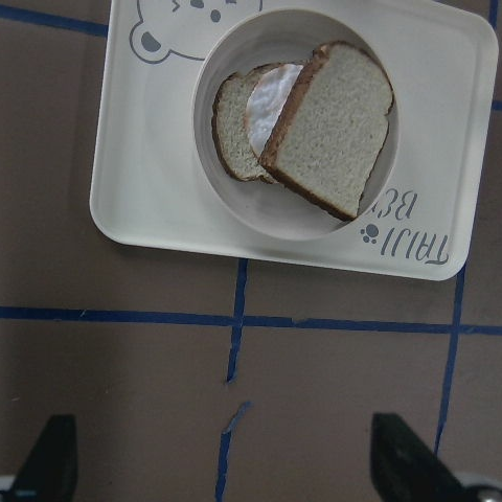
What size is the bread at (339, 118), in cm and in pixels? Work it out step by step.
Physical size: about 12.3 cm
Edge pixels: (303, 195), (369, 56)
Apparent size = sqrt((369 - 303)^2 + (195 - 56)^2) = 154 px
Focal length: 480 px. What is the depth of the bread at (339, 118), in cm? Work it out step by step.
Distance from the camera = focal length * physical size / apparent size = 480 * 12.3 / 154 = 38.3 cm
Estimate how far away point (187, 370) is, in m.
0.433
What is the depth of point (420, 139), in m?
0.477
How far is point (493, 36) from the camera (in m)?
0.474
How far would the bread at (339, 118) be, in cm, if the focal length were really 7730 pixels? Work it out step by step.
Distance from the camera = focal length * physical size / apparent size = 7730 * 12.3 / 154 = 617.4 cm
